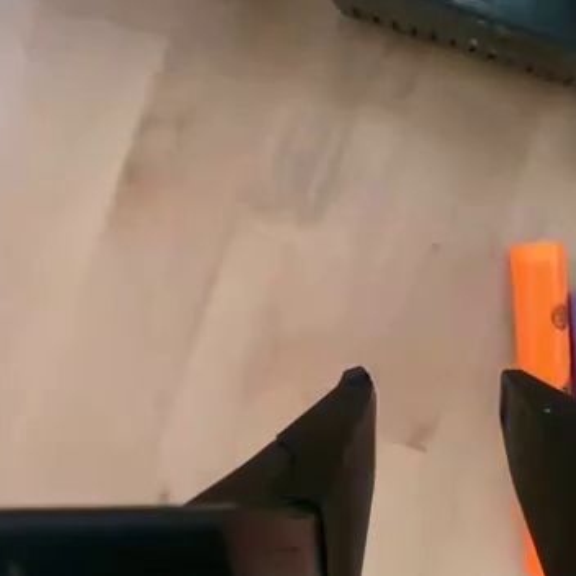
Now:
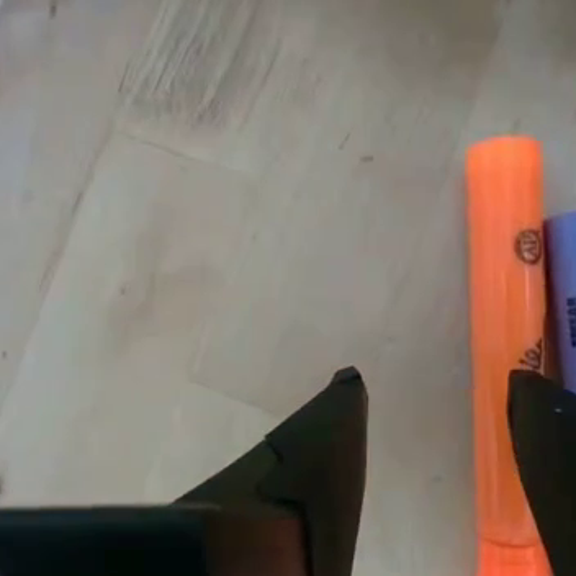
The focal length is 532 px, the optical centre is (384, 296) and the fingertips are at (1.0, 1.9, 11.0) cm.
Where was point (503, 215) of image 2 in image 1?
[539, 295]
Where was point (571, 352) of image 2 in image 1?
out of view
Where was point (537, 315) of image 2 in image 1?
[565, 365]
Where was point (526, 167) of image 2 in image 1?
[554, 262]
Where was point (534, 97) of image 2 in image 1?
[555, 201]
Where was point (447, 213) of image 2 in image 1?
[496, 290]
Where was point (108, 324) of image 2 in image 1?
[241, 377]
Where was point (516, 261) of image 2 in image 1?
[550, 328]
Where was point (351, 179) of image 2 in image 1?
[424, 262]
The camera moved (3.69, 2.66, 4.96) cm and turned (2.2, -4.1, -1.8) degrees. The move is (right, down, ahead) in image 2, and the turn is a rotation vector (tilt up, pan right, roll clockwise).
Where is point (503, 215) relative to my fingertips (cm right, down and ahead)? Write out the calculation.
Match in image 1: (539, 295)
Lens distortion: small
Without the rotation = (539, 295) rotated by (-2.2, 4.1, 1.8) degrees = (581, 321)
Parallax in y = 321 − 215 = 106 px
Pixels from centre = 321 − 296 = 25 px
Depth = (focal length × move down − pixels from centre × move ahead) / parallax = (532 × 2.66 − 25 × 4.96) / 106 = (1415.12 − 124) / 106 = 1291.12 / 106 = 12.2 cm
Right of the camera = (x − centre x) × depth / focal length = (503 − 384) × 12.2 / 532 = 2.7 cm
Down from the camera = (y − centre y) × depth / focal length = (215 − 296) × 12.2 / 532 = -1.9 cm
Offset = (right, down, depth) − fingertips = (2.7, -1.9, 12.2) − (1.0, 1.9, 11.0) = (1.7, -3.8, 1.2) cm
If I closed now, would that point be between the fingertips? no
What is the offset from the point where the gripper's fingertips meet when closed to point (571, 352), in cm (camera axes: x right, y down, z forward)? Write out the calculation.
Match in image 1: out of view, so can't triangulate
Depth by eye ≈ 11.7 cm
Right of the camera = (x − centre x) × depth / focal length = (571 − 384) × 11.7 / 532 = 4.1 cm
Down from the camera = (y − centre y) × depth / focal length = (352 − 296) × 11.7 / 532 = 1.2 cm
Offset = (right, down, depth) − fingertips = (4.1, 1.2, 11.7) − (1.0, 1.9, 11.0) = (3.1, -0.7, 0.7) cm
If I closed now, would that point be between the fingertips? maybe
